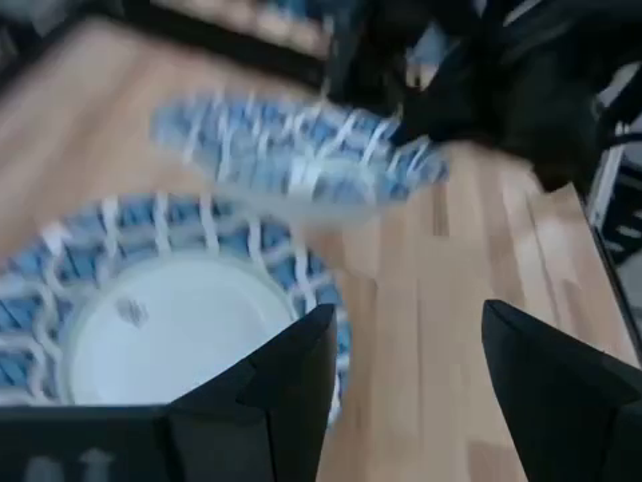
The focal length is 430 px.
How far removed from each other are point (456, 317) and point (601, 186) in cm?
35.2

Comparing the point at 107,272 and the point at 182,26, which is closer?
the point at 107,272

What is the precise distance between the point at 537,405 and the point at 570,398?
12mm

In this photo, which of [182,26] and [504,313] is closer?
[504,313]

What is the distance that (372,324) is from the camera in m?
0.402

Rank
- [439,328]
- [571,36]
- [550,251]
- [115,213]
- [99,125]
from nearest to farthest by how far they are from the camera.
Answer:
[571,36] → [115,213] → [439,328] → [99,125] → [550,251]

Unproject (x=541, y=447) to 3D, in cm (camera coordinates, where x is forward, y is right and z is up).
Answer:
(7.3, 4.0, -3.7)

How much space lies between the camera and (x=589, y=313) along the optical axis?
0.479 metres

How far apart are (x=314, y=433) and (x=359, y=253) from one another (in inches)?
14.66

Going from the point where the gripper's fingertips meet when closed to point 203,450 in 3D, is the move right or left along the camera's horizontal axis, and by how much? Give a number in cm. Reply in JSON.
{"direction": "left", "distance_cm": 3.3}

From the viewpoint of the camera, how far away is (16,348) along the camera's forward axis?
0.229 m

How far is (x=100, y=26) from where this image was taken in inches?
22.99

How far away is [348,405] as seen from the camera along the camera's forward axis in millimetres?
349

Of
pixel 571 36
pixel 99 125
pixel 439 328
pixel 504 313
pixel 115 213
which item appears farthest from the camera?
pixel 99 125

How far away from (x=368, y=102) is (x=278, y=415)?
1.988ft

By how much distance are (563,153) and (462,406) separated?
24.1 centimetres

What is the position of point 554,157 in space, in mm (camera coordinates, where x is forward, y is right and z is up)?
(234, 133, 48)

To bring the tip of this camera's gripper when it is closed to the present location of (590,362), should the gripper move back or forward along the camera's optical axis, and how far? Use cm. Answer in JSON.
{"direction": "back", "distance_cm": 4.1}

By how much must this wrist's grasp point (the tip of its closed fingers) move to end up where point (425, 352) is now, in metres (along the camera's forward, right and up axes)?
(0.288, 0.077, -0.084)

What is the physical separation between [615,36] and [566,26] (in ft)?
0.093

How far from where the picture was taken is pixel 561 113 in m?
0.221

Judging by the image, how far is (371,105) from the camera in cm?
62.1

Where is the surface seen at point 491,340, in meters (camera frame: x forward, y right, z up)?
(0.096, 0.039, -0.023)

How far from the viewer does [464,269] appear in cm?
47.4

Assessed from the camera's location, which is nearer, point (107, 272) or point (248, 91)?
point (107, 272)

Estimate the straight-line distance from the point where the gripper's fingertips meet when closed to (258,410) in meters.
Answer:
0.058

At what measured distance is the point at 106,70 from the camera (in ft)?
1.748
